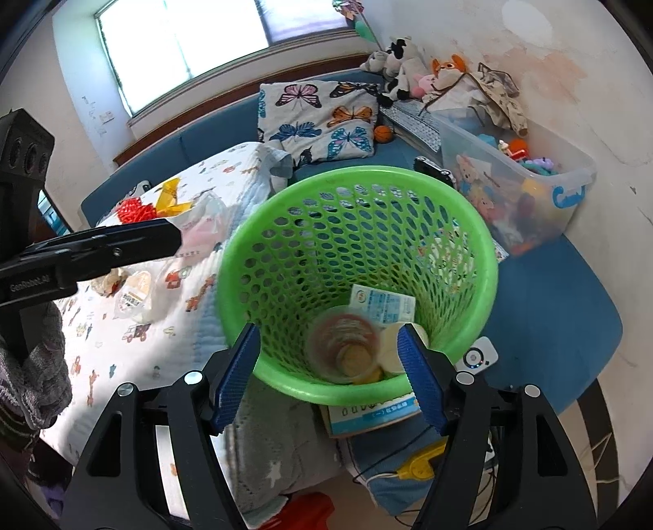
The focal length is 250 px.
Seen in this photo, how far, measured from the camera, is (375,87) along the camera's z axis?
102.0 cm

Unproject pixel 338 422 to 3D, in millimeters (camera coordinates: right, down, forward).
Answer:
(16, 240, 324)

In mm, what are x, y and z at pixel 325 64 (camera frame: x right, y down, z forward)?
(-16, -1221, 1191)

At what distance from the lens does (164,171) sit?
46.56 inches

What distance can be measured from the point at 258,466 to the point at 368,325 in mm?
204

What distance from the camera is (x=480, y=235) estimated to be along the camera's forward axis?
200 millimetres

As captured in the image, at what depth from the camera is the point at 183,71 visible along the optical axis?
1331 mm

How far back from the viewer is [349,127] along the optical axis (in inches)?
40.05

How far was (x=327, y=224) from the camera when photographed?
354 mm

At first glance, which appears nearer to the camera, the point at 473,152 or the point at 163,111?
the point at 473,152

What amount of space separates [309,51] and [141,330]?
2045mm

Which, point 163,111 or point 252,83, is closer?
point 252,83

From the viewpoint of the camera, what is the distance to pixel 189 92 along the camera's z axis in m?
1.41

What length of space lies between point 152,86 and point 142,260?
7.773 feet

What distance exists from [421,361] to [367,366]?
0.688 feet

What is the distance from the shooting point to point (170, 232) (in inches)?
4.65

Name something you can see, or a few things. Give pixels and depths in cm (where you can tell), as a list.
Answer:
- clear toy bin (543, 191)
- green mesh basket (261, 244)
- pale round lid (394, 347)
- blue-and-white carton (383, 305): 38.7 cm
- clear cup (345, 347)
- butterfly pillow (318, 118): 102.7 cm

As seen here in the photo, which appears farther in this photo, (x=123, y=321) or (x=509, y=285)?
(x=509, y=285)
